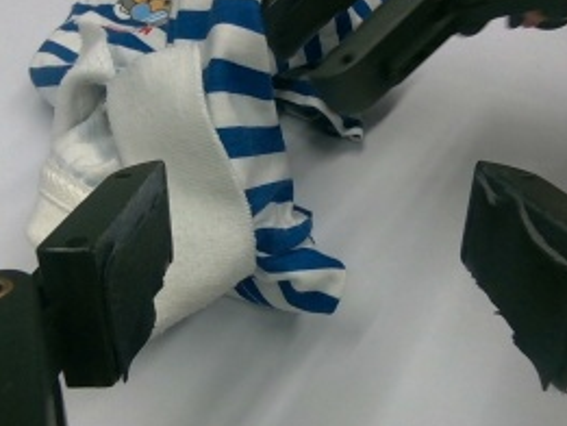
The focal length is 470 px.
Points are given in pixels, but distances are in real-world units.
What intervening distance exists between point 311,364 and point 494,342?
78 mm

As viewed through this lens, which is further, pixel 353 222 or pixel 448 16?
pixel 353 222

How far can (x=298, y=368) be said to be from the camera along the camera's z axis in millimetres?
174

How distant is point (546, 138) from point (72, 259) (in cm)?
29.2

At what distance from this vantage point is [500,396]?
7.07 inches

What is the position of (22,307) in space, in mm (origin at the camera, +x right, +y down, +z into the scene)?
(-36, 13, 66)

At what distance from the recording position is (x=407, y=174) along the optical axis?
9.68 inches

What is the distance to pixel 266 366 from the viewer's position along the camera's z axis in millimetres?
173

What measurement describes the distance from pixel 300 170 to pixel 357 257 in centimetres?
5.5

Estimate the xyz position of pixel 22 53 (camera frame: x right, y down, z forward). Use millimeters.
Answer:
(-147, -90, 263)

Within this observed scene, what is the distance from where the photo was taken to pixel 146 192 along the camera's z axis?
9.0 cm

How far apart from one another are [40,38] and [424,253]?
0.809 feet

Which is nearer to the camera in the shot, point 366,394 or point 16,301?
point 16,301

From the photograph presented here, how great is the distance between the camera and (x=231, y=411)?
6.35 inches

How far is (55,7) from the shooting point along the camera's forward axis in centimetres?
29.5

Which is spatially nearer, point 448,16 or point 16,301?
point 16,301

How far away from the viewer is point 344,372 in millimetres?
176

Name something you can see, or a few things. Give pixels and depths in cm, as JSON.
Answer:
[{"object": "cloth", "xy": [196, 157], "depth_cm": 13.8}]
